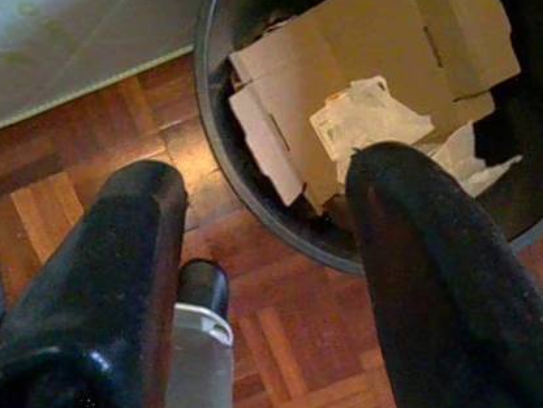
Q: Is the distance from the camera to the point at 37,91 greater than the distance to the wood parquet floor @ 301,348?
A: no
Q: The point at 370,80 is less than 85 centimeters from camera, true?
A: yes
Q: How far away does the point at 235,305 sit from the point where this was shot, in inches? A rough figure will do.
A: 26 inches
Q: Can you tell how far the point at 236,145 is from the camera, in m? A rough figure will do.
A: 0.43 meters
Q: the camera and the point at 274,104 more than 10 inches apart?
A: yes
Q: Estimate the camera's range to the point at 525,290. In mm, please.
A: 62 millimeters
